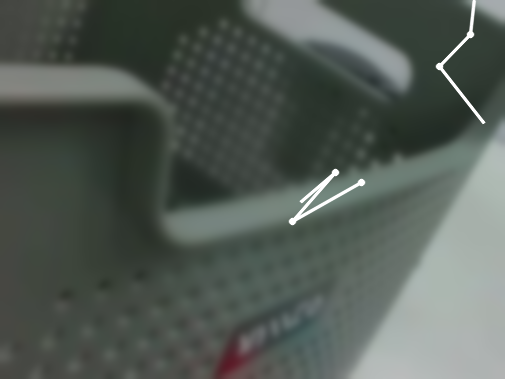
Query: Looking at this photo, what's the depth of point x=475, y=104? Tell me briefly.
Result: The camera is separated from point x=475, y=104 by 39.2cm.
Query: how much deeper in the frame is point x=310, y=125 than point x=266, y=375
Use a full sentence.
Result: The offset in depth of point x=310, y=125 relative to point x=266, y=375 is 17.2cm.
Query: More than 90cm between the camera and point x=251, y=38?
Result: nope
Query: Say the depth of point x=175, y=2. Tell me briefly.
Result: The z-distance from the camera to point x=175, y=2 is 48.3cm.
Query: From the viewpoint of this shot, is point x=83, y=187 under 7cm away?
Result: nope
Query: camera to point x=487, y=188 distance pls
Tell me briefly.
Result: Point x=487, y=188 lies at roughly 78.1cm from the camera.
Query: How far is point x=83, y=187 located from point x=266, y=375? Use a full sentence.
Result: The vector from point x=83, y=187 to point x=266, y=375 has a length of 15.1cm.
